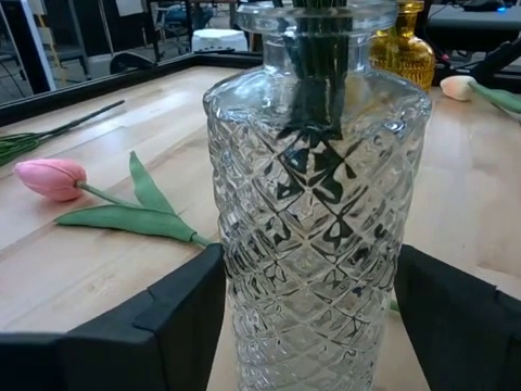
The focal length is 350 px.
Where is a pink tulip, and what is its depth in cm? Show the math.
Position in the image: (50, 175)
Endpoints: (50, 159), (50, 198)
Size in the image = 198 - 159 = 39 px
Real size ≈ 2.8 cm
Depth = focal length * real size / size in the image = 350 * 2.8 / 39 = 25.1 cm
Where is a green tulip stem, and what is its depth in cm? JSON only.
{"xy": [81, 185], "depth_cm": 26.1}
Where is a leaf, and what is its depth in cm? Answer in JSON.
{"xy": [147, 222], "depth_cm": 22.7}
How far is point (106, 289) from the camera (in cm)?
18.6
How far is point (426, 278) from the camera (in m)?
0.085
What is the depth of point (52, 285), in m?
0.190
